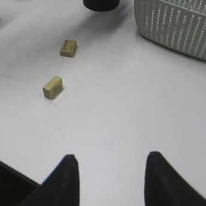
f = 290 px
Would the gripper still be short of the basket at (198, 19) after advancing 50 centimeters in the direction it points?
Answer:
no
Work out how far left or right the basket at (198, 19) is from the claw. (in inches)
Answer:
right 5.4 inches
